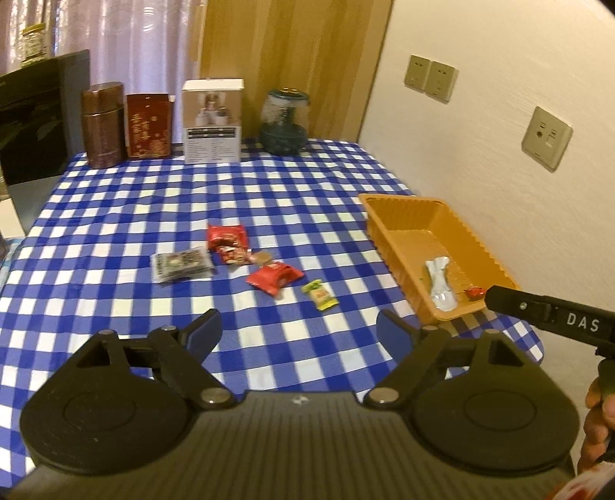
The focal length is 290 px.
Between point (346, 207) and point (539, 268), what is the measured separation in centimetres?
40.8

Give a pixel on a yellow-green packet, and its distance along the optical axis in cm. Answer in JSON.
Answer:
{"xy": [320, 295], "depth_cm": 38.0}

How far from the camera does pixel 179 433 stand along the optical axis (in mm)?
45

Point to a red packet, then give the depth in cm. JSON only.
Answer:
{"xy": [227, 237], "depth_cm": 42.6}

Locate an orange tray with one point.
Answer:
(388,254)

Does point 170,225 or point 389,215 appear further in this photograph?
point 389,215

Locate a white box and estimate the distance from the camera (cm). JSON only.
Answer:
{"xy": [212, 121], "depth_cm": 57.5}

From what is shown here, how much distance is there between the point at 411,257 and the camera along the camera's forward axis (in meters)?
0.49

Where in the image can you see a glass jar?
[283, 122]

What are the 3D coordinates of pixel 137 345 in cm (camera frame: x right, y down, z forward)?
(-5.4, 3.5, 8.1)

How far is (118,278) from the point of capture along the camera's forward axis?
0.35 metres

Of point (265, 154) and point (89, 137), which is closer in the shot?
point (89, 137)

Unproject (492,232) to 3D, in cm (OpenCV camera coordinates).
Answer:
(38.8, -2.0, 47.9)

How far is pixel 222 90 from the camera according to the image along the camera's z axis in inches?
21.02

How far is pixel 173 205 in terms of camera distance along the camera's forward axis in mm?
499

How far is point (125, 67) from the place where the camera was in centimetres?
110.1

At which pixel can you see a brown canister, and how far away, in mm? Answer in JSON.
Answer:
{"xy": [103, 125], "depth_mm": 498}

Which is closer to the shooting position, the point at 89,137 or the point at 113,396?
the point at 113,396

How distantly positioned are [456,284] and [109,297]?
548 millimetres

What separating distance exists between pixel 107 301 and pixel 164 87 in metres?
1.38

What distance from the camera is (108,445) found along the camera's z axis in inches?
1.43

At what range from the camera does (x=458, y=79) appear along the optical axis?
48.7cm

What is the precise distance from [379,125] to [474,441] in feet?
2.86
